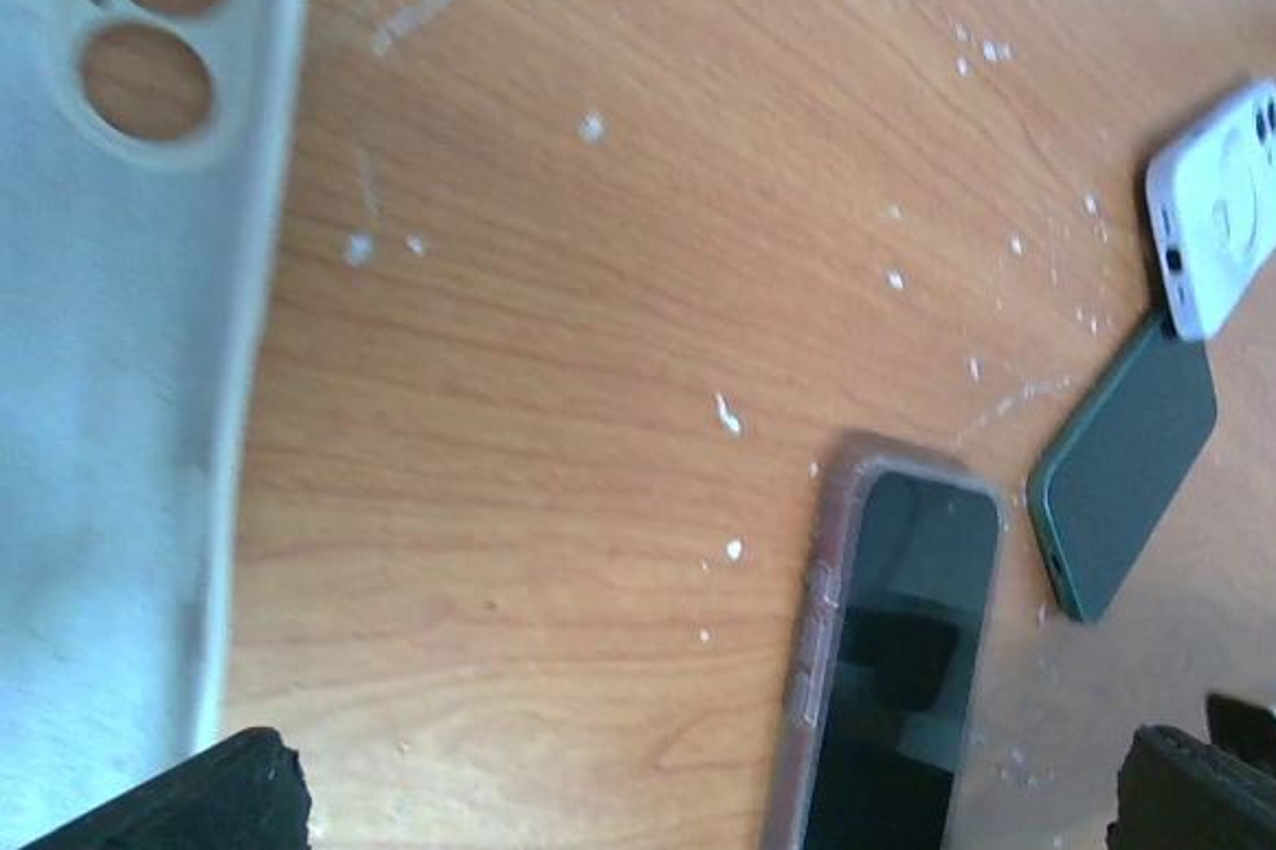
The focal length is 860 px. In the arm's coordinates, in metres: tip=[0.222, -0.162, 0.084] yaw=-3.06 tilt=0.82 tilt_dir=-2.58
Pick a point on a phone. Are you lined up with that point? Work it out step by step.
Phone: pixel (1110, 473)
Going straight down, the gripper lands at: (405, 637)
Gap right in the picture: about 0.269 m
Gap up in the picture: about 0.011 m
Picture right, in the arm's axes = (cos(yaw), sin(yaw)) = (cos(-3.06), sin(-3.06)) = (-0.997, -0.082)
Picture up, in the arm's axes = (-sin(yaw), cos(yaw)) = (0.082, -0.997)
Move = gap right * picture right + gap up * picture up = 0.269 * (-0.997, -0.082) + 0.011 * (0.082, -0.997) = (-0.267, -0.033) m
New position = tip + move = (0.222, -0.162) + (-0.267, -0.033) = (-0.045, -0.195) m
Distance to move = sqrt((-0.267)^2 + (-0.033)^2) = 0.269 m
Lined up (within 0.02 m)? 0.269 >= 0.02, so no
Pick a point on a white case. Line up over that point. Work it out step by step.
White case: pixel (1217, 187)
Going straight down, the gripper lands at: (405, 637)
Gap right in the picture: about 0.337 m
Gap up in the picture: about 0.124 m
Picture right, in the arm's axes = (cos(yaw), sin(yaw)) = (cos(-3.06), sin(-3.06)) = (-0.997, -0.082)
Picture up, in the arm's axes = (-sin(yaw), cos(yaw)) = (0.082, -0.997)
Move = gap right * picture right + gap up * picture up = 0.337 * (-0.997, -0.082) + 0.124 * (0.082, -0.997) = (-0.326, -0.151) m
New position = tip + move = (0.222, -0.162) + (-0.326, -0.151) = (-0.104, -0.313) m
Distance to move = sqrt((-0.326)^2 + (-0.151)^2) = 0.359 m
Lined up before the move (within 0.02 m)? 0.359 >= 0.02, so no
